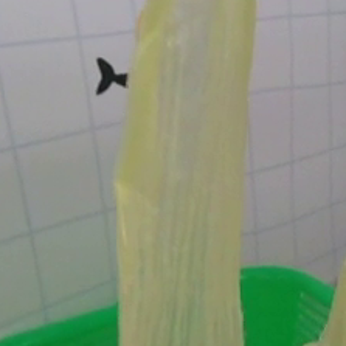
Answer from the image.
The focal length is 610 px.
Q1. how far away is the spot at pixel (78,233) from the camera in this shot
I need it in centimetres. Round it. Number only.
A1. 63

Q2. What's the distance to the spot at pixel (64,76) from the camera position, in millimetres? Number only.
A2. 601

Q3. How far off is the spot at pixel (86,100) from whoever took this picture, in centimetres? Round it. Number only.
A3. 62

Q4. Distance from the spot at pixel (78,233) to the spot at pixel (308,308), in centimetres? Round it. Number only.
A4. 25

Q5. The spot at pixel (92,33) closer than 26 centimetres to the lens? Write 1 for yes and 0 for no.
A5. 0

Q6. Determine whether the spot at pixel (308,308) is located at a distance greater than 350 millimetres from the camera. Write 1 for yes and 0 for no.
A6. 1

